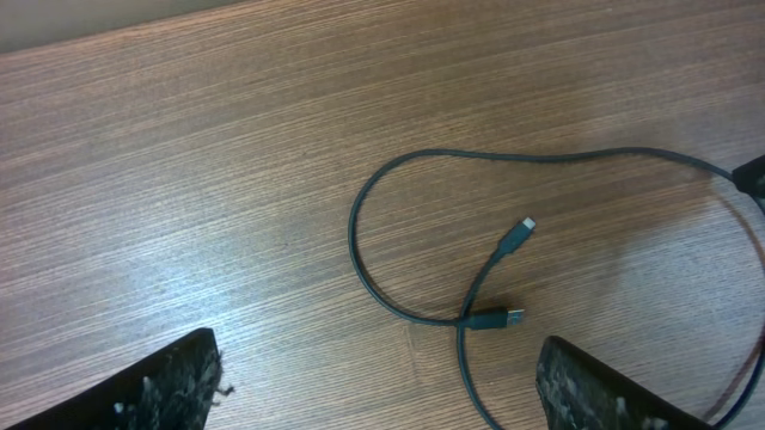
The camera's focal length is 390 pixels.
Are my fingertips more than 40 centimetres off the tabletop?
Nope.
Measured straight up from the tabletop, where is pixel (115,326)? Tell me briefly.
Its height is 0.0 centimetres.
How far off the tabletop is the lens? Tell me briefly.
It's 28.3 centimetres up.
